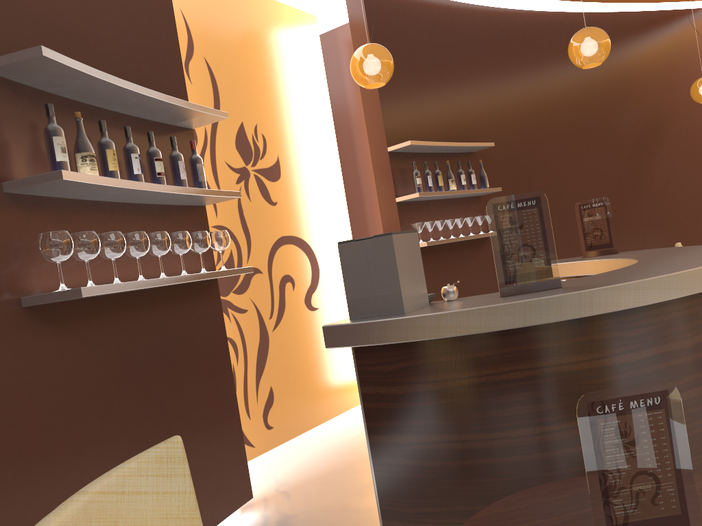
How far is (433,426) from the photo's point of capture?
2.41m

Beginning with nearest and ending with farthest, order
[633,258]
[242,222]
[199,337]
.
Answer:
[199,337] < [633,258] < [242,222]

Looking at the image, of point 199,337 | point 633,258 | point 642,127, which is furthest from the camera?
point 642,127

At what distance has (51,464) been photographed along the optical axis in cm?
221

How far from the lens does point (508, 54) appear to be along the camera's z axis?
6.57 meters

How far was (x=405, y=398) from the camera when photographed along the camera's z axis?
8.04 ft

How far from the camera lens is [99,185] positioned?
238cm

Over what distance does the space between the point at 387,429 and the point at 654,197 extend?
615 cm

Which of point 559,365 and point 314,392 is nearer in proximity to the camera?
point 559,365

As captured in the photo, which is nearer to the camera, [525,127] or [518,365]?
[518,365]

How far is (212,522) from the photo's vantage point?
3.14m

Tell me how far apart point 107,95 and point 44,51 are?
0.52m

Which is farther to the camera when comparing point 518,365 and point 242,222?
point 242,222

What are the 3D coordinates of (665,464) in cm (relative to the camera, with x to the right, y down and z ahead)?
(62, 40, 121)

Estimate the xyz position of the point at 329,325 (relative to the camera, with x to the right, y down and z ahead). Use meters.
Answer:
(-0.09, 0.26, 2.54)

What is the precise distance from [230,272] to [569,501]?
2118 mm

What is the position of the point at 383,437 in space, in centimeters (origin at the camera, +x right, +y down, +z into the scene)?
(13, 72, 251)

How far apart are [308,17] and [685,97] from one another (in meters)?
4.86

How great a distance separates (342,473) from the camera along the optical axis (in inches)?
155

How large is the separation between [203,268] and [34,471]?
132 cm

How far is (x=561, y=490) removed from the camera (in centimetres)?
156

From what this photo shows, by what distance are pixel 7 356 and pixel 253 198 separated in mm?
3002

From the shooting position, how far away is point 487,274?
6085 millimetres
